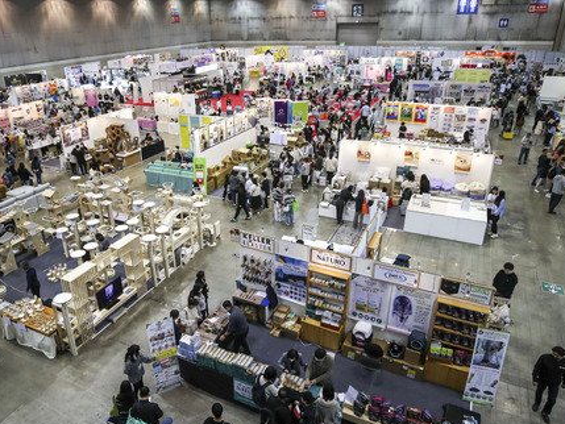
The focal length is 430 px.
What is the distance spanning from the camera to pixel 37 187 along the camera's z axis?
15204 mm

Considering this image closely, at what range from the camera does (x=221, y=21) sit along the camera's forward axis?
55074 millimetres

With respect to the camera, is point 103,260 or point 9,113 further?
point 9,113

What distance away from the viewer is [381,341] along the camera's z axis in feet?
28.9

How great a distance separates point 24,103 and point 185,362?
23.1 m

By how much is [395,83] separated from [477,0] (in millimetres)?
14043

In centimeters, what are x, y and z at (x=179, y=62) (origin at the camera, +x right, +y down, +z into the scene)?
(-904, -1299, 3685)

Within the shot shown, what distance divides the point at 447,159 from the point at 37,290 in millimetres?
13959

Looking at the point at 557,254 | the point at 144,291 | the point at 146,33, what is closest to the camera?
the point at 144,291

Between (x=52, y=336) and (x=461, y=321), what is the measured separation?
790 cm

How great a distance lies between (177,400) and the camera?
299 inches

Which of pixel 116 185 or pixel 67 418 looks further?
pixel 116 185

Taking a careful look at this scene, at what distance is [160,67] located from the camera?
34.6m

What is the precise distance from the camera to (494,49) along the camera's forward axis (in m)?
40.8

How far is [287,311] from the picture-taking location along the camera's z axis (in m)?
9.56

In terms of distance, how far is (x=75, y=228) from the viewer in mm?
12219

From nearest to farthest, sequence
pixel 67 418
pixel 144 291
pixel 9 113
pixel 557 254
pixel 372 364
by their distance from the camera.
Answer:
pixel 67 418
pixel 372 364
pixel 144 291
pixel 557 254
pixel 9 113

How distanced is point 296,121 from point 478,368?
18.4 m

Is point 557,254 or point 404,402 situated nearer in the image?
point 404,402

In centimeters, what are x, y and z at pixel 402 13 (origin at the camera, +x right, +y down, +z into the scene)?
(1228, -2075, 4690)

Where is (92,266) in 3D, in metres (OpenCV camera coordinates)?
(-4.16, 1.20, 9.07)

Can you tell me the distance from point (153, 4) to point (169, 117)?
2852 cm

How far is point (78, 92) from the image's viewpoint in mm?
28454
